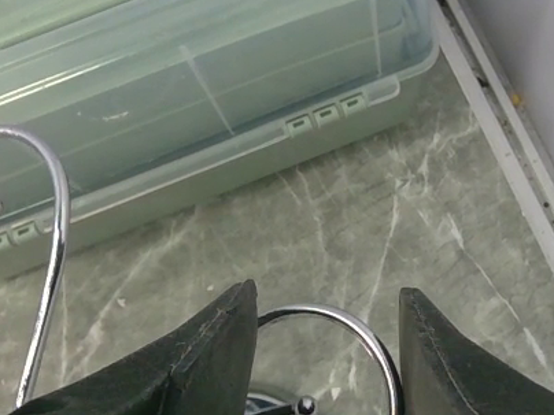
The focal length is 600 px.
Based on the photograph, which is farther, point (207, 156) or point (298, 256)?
point (298, 256)

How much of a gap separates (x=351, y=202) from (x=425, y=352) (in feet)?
1.347

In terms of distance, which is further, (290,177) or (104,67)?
(290,177)

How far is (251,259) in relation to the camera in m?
0.507

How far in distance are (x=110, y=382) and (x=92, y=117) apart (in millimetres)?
305

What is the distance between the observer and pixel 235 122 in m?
0.409

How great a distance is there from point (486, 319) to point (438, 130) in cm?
16.9

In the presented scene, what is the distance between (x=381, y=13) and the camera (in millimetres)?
357

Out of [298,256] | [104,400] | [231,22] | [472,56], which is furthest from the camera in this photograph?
[472,56]

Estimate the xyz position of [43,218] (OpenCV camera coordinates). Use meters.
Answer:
(-0.159, 0.008, 0.429)

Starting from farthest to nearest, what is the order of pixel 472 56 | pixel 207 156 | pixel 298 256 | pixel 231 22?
pixel 472 56, pixel 298 256, pixel 207 156, pixel 231 22

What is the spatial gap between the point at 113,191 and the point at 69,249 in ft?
0.390

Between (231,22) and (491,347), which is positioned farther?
(491,347)

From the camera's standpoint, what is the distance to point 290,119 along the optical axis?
414 mm

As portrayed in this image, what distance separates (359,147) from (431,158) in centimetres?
6.3

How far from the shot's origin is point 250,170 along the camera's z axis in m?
0.482

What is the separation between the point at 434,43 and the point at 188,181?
0.200 metres

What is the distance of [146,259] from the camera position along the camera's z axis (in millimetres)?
525

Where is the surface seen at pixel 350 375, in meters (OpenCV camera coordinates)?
(0.058, 0.132, 0.459)

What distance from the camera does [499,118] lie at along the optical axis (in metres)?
0.522

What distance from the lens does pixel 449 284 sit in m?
0.466

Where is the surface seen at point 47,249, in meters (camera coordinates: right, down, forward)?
(-0.182, 0.034, 0.499)

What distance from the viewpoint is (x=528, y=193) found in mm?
479
